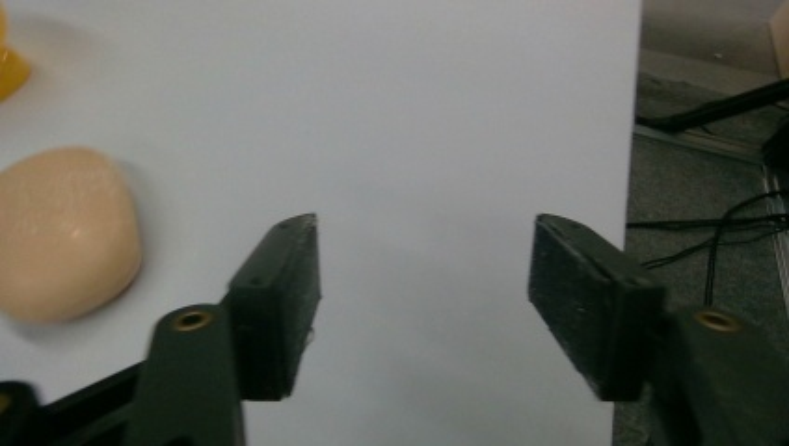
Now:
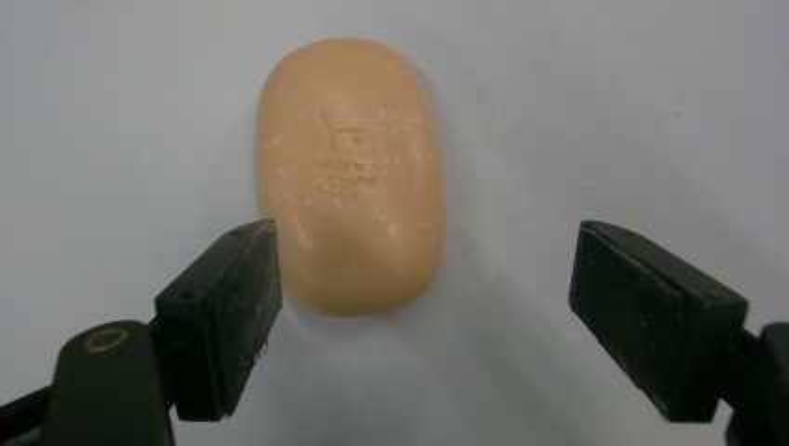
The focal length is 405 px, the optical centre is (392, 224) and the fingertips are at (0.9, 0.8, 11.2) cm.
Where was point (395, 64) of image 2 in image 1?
[100, 160]
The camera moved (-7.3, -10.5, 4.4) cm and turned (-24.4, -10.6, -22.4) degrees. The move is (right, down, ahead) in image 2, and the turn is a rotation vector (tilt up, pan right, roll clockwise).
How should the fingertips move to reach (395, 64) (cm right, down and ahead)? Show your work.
Same point in image 1: (100, 160)
Lens distortion: small
Corrected for the turn = (100, 160) rotated by (24.4, 10.6, 22.4) degrees = (234, -134)
Parallax in y = -134 - 64 = -198 px
Pixels from centre = -134 - 224 = -358 px
Depth = (focal length · move down - pixels from centre · move ahead) / parallax = (405 · (-10.5) - (-358) · 4.4) / (-198) = (-4252.5 - (-1575.2)) / (-198) = -2677.3 / (-198) = 13.5 cm
Right of the camera = (x - centre x) · depth / focal length = (395 - 392) · 13.5 / 405 = 0.1 cm
Down from the camera = (y - centre y) · depth / focal length = (64 - 224) · 13.5 / 405 = -5.3 cm
From the fingertips = (right, down, depth) - fingertips = (0.1, -5.3, 13.5) - (0.9, 0.8, 11.2) = (-0.8, -6.1, 2.3) cm
Would the fingertips close on that exact spot? no
